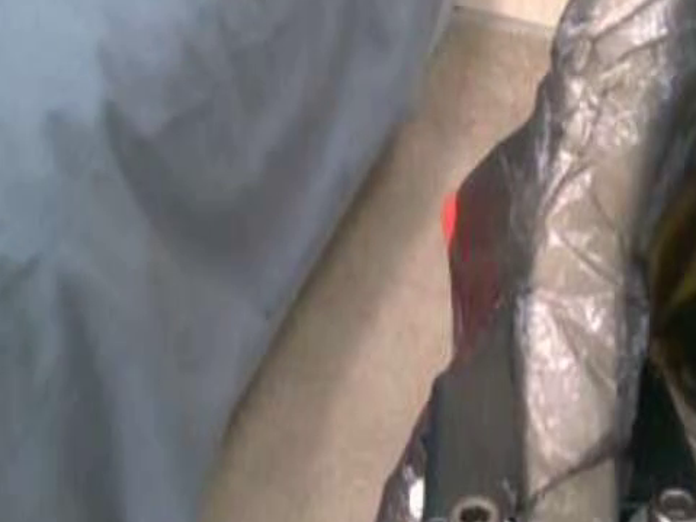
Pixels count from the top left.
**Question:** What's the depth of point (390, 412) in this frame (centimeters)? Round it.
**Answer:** 61

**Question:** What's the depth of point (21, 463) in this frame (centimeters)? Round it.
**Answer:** 32

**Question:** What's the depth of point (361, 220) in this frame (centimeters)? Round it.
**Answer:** 75

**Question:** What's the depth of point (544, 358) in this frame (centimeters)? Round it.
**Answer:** 11

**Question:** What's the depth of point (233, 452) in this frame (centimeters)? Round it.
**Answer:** 61

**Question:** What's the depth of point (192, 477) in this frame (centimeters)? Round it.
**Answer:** 41

